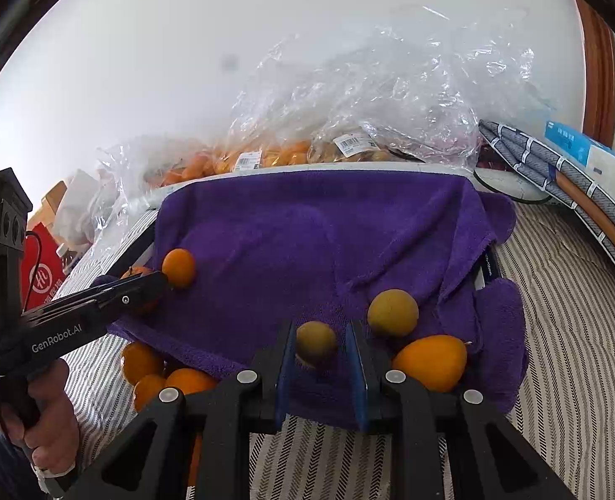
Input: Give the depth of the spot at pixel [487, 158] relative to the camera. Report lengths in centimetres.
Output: 25 cm.
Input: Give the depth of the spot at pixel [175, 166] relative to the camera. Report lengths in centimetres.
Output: 39 cm.
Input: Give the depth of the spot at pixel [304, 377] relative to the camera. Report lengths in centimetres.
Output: 13 cm.
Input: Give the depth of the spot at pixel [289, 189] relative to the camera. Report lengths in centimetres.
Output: 27 cm.
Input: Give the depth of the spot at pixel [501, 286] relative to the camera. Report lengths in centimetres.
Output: 11 cm.
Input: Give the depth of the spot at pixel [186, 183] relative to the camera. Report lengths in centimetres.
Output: 35 cm.
